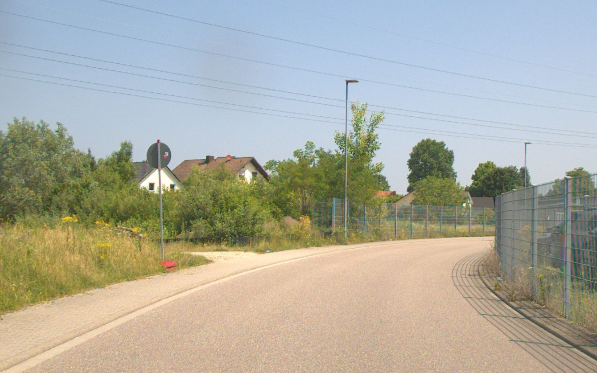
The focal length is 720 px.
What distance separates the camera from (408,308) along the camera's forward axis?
11.6m

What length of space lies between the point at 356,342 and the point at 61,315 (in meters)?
4.01

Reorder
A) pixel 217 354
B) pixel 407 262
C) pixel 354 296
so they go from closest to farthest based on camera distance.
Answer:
pixel 217 354, pixel 354 296, pixel 407 262

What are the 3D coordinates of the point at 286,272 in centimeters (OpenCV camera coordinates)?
(-31, 204, 1780)

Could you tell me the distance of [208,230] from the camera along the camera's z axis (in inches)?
1102

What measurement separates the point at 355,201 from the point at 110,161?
5087 centimetres

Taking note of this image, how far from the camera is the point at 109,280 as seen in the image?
13.7 meters

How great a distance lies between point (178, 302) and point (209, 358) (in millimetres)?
4422

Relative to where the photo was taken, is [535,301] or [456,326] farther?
[535,301]

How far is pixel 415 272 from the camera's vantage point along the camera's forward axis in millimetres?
19026

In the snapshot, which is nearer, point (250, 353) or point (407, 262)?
point (250, 353)

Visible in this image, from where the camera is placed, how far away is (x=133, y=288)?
13.2 metres

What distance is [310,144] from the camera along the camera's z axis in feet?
121

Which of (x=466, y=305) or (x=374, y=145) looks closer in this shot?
(x=466, y=305)

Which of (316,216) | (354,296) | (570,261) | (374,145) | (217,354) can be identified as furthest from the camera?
(374,145)

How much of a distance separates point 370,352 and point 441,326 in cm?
229

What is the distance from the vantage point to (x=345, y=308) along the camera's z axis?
37.2 feet

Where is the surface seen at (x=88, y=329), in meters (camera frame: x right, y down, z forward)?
(-2.49, 1.63, 8.74)

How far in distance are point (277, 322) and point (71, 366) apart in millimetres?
3384

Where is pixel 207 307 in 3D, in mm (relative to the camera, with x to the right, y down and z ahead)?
(-1399, 1769, 11148)

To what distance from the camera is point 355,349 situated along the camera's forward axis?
7.98 m

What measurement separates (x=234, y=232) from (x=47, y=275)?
1618 cm

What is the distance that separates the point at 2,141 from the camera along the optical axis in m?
57.0
